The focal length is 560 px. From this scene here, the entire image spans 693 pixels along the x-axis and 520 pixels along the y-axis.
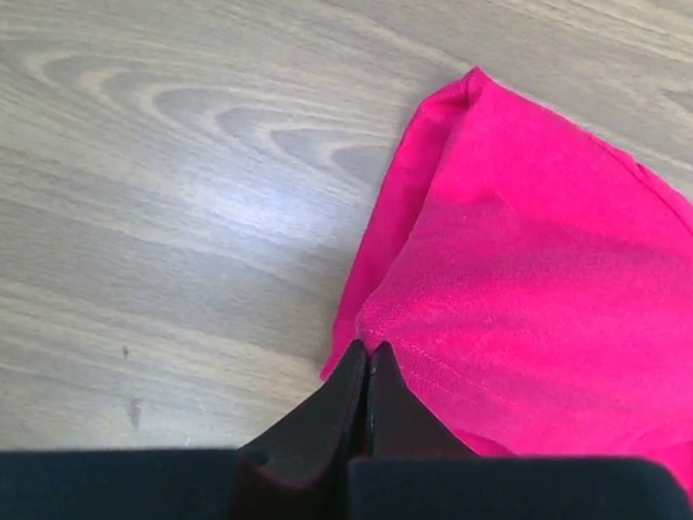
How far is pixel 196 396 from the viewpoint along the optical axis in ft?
0.796

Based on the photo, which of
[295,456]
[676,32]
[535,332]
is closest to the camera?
[295,456]

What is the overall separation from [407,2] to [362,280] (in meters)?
0.124

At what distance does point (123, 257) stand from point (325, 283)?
3.33 inches

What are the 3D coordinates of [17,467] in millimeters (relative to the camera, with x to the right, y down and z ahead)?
(-20, 13, 35)

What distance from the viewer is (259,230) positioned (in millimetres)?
244

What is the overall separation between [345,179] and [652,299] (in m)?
0.147

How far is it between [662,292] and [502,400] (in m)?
0.088

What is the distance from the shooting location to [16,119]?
0.787 feet

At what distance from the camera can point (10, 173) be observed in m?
0.240

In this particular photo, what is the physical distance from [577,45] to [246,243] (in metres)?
0.175

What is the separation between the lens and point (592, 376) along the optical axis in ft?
0.782

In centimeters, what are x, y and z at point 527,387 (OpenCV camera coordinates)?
(8.0, 5.7, 23.9)

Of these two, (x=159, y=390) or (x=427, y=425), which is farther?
(x=159, y=390)

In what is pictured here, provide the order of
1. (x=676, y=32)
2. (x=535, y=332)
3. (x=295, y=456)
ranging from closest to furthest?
1. (x=295, y=456)
2. (x=535, y=332)
3. (x=676, y=32)

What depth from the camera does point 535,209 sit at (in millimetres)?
247

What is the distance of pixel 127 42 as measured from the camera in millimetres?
242

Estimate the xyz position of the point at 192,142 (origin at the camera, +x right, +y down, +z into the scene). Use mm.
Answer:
(-64, -49, 243)

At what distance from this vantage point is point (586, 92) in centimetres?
25.2

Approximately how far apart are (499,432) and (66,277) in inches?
7.69

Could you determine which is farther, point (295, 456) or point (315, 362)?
point (315, 362)

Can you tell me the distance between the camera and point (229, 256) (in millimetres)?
244
